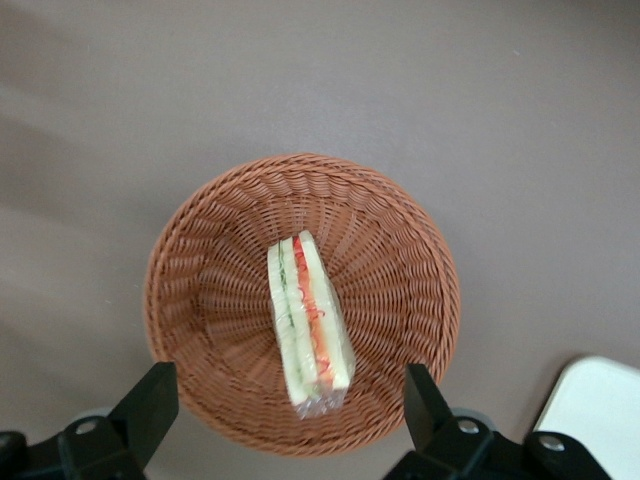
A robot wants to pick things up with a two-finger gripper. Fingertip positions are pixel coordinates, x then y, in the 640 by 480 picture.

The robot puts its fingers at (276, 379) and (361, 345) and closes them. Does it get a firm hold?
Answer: Yes

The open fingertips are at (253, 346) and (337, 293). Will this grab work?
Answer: No

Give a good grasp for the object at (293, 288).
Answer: [[262, 360], [362, 331]]

